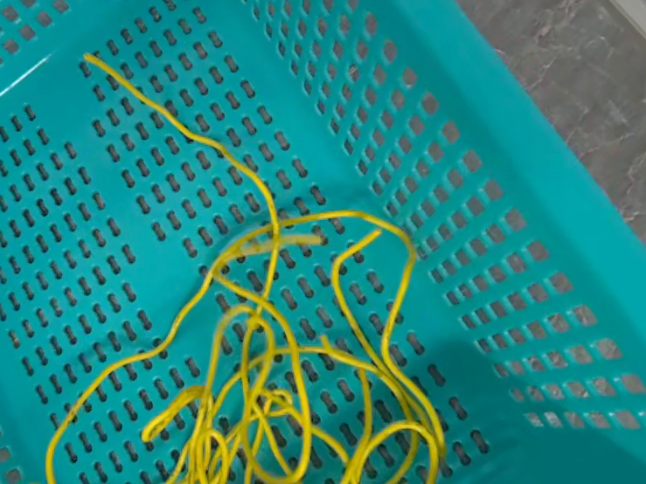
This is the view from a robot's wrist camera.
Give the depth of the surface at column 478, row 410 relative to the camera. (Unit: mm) Maybe 260 millimeters.
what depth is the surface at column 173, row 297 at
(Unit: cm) 27.2 centimeters from the camera.
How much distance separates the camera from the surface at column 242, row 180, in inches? Close to 11.0 inches.
